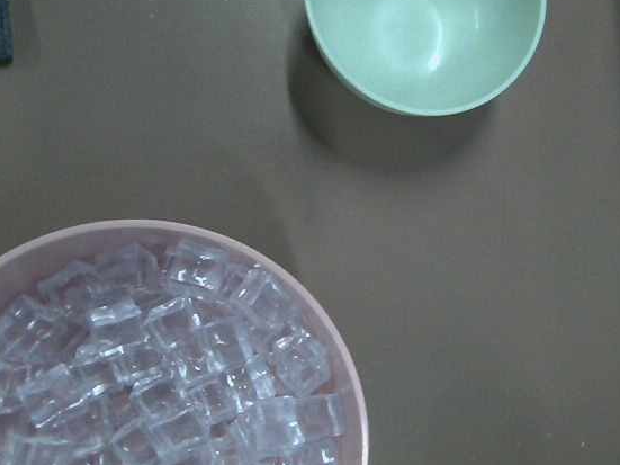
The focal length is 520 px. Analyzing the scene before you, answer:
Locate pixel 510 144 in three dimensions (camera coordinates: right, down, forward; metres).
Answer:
(0.132, -0.058, 0.341)

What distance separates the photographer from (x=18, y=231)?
0.31 metres

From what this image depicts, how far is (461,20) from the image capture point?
0.32m

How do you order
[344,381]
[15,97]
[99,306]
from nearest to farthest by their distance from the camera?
1. [344,381]
2. [99,306]
3. [15,97]

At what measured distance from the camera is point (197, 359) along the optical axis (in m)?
0.27

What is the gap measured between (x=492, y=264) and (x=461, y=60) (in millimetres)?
131

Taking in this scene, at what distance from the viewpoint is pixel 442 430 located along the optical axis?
13.18 inches

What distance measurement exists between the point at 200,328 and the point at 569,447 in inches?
10.28

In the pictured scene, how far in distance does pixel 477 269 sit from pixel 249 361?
16.3cm

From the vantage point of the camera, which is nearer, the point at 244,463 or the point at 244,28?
the point at 244,463

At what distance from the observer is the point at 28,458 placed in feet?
0.82

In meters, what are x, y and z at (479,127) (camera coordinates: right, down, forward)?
(0.111, -0.069, 0.339)

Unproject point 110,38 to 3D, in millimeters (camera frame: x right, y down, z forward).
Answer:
(-119, -116, 314)

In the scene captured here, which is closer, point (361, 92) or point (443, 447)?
point (361, 92)

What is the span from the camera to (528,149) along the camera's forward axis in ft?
1.12

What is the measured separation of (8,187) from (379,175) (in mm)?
223

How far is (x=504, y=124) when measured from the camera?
0.34 metres

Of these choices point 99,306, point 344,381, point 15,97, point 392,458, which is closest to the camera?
point 344,381

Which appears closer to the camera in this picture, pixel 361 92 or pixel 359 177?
pixel 361 92

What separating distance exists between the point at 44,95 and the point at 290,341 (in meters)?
0.21

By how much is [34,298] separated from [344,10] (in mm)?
236

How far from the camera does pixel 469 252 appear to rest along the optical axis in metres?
0.34

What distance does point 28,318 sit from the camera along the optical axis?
0.25m
